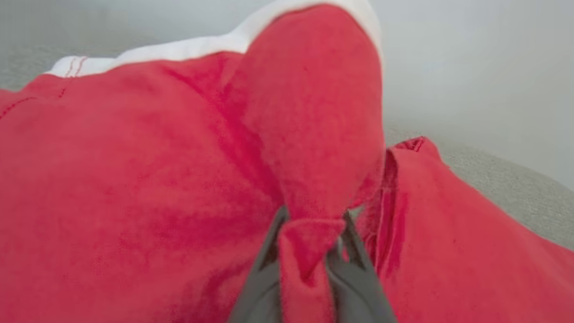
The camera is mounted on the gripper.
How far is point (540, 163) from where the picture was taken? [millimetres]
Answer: That's 420mm.
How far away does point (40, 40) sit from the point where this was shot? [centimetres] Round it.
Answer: The camera is 28cm from point (40, 40).
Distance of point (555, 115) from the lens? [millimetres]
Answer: That's 377mm.
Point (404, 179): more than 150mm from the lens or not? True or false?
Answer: true
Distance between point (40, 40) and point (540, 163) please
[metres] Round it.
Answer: I get 0.50m.
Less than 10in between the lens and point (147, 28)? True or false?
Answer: false
